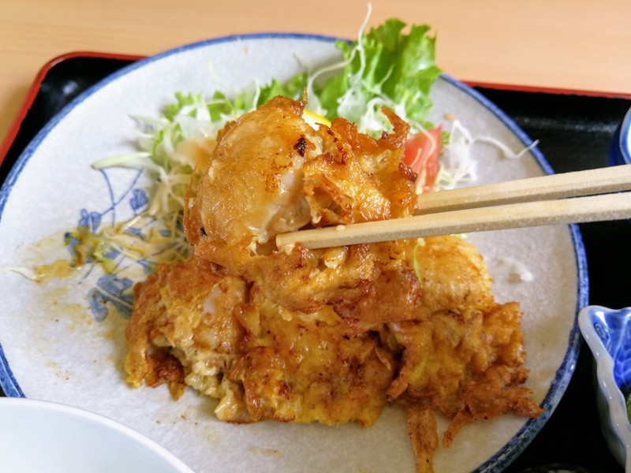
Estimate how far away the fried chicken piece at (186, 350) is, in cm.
17.0
